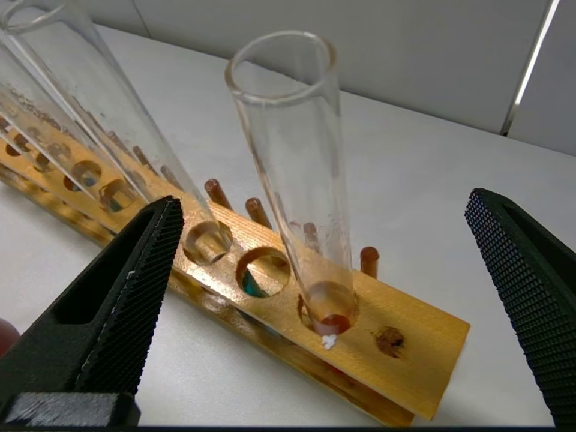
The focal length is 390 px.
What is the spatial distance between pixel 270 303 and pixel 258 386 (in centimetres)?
9.0

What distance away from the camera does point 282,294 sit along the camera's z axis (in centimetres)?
15.0

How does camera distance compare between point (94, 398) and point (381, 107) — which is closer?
point (94, 398)

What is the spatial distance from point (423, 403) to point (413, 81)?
0.243 metres

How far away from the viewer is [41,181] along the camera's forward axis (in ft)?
0.696

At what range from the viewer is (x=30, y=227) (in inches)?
12.42

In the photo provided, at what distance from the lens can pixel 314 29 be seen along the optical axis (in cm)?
31.5

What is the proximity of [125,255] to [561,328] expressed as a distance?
0.101m

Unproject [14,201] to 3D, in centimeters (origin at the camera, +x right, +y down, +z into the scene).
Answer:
(-23.4, -1.2, 33.6)

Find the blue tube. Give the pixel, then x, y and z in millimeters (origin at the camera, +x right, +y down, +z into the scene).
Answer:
[106,126], at (-51, -25, 112)

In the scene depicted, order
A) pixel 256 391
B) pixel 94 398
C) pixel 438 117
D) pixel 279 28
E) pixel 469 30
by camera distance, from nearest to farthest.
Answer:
1. pixel 94 398
2. pixel 256 391
3. pixel 469 30
4. pixel 438 117
5. pixel 279 28

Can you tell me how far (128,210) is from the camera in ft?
0.620

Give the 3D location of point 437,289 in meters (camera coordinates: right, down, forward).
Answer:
(0.088, 0.043, 0.228)

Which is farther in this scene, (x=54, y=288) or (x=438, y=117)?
(x=438, y=117)

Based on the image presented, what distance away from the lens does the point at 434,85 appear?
0.944ft

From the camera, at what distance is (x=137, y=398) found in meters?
0.222

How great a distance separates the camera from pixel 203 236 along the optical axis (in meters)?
0.166

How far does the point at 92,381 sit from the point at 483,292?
0.214 metres

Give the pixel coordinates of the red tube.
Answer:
[292,180]
